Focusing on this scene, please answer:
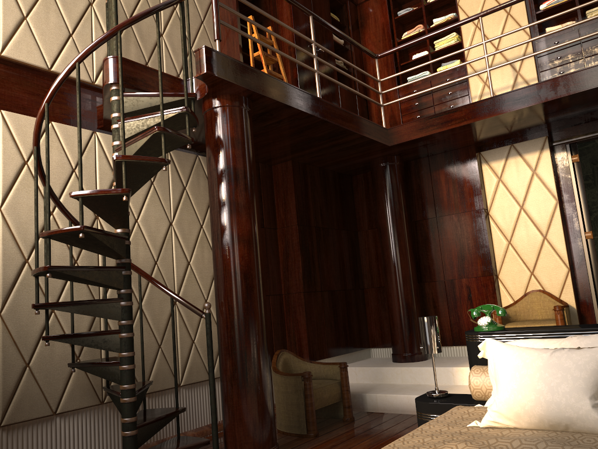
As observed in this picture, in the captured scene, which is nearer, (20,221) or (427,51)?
(20,221)

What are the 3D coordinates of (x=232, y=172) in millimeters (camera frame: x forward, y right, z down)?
(3156, -404, -315)

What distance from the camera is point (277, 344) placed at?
457 cm

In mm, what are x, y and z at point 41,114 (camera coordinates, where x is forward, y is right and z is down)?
(2655, -1322, -561)

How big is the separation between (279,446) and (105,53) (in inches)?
115

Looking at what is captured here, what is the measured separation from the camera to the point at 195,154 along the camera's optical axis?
170 inches

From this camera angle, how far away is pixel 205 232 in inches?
162

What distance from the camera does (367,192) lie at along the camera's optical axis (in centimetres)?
549

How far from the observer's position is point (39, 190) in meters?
3.11

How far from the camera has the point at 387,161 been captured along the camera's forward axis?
4954 mm

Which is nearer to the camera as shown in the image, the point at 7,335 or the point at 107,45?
the point at 7,335

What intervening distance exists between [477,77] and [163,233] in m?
3.28

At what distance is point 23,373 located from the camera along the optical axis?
9.45 feet

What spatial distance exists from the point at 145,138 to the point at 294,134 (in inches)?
62.6

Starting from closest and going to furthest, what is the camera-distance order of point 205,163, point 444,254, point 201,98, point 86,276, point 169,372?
point 86,276
point 201,98
point 169,372
point 205,163
point 444,254

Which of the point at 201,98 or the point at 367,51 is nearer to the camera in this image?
the point at 201,98

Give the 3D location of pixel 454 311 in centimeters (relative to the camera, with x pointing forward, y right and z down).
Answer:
(483, 145, 81)

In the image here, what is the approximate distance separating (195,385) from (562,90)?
136 inches

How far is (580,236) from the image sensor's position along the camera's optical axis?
4442mm

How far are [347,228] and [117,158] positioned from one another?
3212mm

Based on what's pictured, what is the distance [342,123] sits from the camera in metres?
4.03

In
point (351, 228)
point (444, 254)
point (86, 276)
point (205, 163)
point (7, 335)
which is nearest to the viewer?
point (86, 276)

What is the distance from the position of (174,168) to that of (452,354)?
303 centimetres
